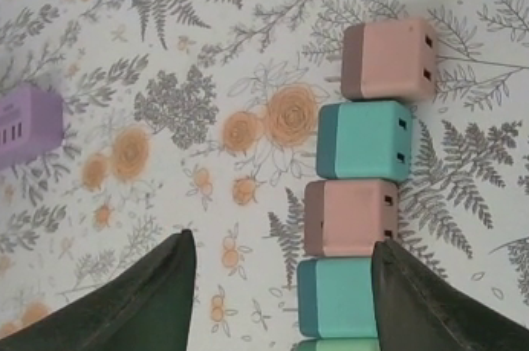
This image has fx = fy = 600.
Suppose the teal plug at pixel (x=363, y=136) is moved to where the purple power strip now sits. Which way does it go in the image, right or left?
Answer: left
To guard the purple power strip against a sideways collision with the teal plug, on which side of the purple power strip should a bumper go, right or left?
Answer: right
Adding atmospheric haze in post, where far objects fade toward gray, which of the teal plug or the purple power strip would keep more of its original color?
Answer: the teal plug
